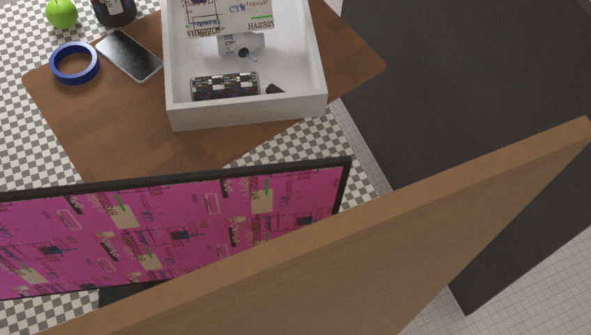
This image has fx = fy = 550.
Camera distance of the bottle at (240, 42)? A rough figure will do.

44 in.

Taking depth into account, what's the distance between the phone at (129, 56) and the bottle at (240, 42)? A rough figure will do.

9 in.

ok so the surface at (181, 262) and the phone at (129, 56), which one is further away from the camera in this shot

The phone at (129, 56).

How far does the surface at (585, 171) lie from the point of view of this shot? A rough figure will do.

38 in.

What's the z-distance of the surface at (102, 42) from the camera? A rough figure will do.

45 in.

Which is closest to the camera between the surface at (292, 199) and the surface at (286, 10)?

The surface at (292, 199).

